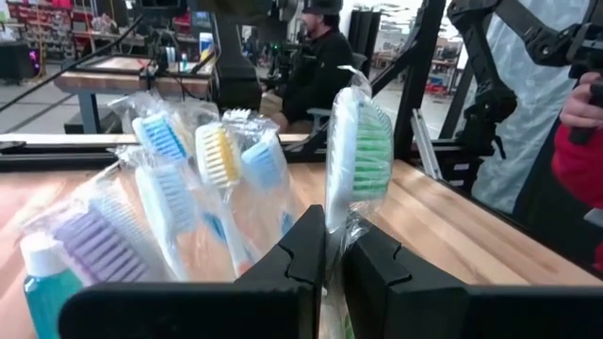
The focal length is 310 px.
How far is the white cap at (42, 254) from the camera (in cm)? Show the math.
Physical span ≈ 2.7 cm
Opposite edges: (36, 232), (48, 276)
Apparent span = √((48 - 36)² + (276 - 232)²) = 46 px
Distance = focal length · physical span / apparent span = 310 · 2.7 / 46 = 18.2 cm
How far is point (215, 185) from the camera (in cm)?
13.7
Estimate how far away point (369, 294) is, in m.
0.07
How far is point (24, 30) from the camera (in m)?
4.18
